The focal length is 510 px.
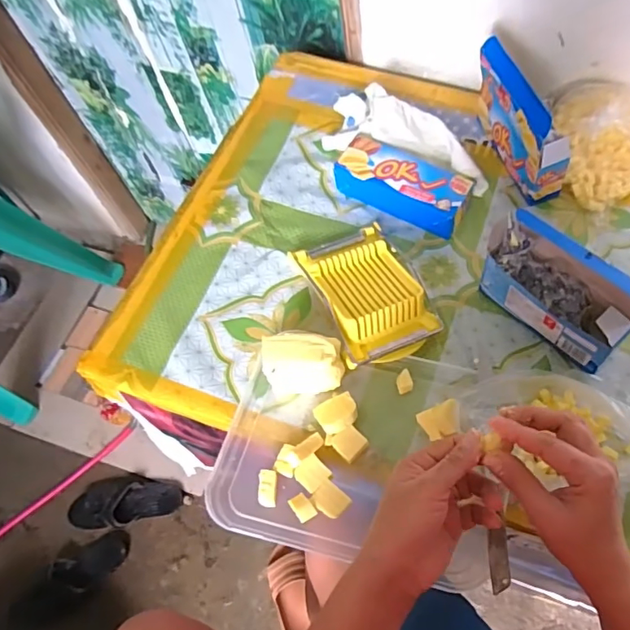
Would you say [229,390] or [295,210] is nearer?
[229,390]

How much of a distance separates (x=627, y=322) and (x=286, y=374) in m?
0.366

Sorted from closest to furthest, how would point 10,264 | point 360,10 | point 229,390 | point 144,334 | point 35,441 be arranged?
point 229,390 → point 144,334 → point 360,10 → point 35,441 → point 10,264

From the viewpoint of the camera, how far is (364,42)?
2.822ft

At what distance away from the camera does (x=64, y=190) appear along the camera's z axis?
1665 mm

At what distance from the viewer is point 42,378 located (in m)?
1.545

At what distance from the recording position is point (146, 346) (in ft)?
2.180

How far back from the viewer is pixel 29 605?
1.264 metres

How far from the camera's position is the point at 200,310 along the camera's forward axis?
0.676m

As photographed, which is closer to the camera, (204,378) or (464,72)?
(204,378)

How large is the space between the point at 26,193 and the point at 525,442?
183.5 centimetres

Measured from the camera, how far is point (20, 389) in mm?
1563

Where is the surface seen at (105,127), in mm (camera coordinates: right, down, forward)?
(-500, -439, 1450)

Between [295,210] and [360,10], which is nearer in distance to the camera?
[295,210]

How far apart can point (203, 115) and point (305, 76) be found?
45.2cm

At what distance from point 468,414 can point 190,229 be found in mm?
449

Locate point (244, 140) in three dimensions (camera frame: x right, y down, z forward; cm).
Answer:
(-9.4, -24.4, 82.3)

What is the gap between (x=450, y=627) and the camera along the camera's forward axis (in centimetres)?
47.6

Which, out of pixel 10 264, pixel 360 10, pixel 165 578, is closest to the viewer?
pixel 360 10

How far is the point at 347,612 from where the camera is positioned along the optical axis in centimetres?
31.6

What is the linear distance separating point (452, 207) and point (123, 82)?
93.4 centimetres

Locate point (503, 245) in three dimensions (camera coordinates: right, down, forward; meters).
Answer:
(0.218, -0.076, 0.579)

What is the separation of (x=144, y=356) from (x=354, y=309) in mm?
265
